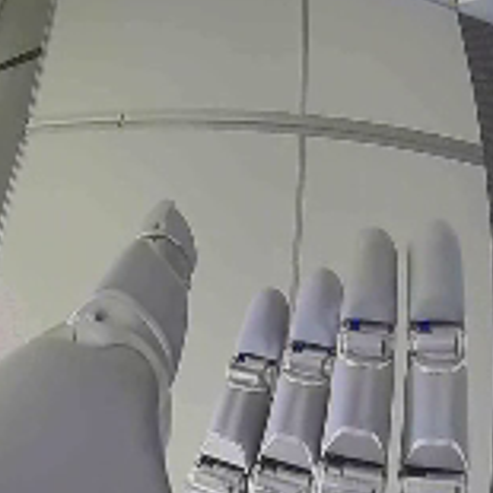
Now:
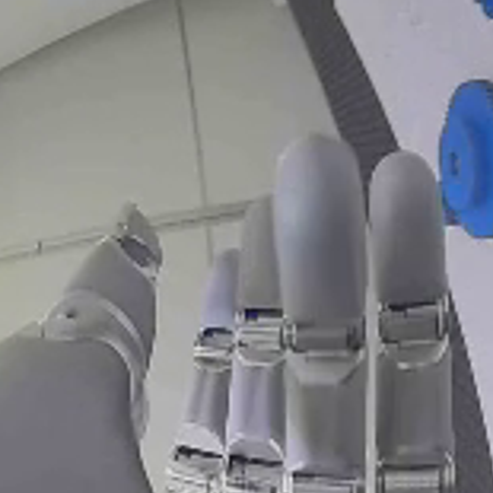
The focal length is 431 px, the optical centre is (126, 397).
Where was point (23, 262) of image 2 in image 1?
[106, 129]
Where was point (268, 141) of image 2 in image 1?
[380, 62]
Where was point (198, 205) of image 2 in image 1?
[297, 112]
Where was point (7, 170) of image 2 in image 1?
[98, 31]
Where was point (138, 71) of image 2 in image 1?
out of view
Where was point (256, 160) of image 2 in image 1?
[364, 78]
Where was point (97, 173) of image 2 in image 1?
[193, 52]
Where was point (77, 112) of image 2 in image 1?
out of view
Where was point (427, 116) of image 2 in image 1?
out of view
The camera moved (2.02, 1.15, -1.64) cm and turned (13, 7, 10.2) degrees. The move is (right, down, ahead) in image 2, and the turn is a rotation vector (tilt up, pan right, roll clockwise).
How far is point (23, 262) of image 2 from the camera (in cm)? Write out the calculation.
Match in image 1: (106, 129)
Lens distortion: too large to triangulate
Depth by eye ~ 118.5 cm
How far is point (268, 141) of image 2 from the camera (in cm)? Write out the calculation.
Match in image 1: (380, 62)
Lens distortion: too large to triangulate
Depth by eye ~ 104.0 cm
